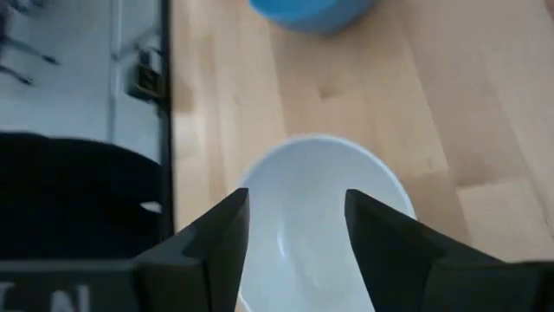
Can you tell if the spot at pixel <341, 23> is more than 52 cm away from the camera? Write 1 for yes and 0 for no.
0
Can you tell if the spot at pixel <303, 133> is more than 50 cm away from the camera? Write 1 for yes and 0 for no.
0
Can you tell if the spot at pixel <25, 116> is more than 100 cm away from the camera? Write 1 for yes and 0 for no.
1
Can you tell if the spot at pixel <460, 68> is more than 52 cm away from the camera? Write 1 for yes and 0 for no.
0
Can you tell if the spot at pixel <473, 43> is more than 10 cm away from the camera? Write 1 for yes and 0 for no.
1
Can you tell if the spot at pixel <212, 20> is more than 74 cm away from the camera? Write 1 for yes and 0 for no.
0
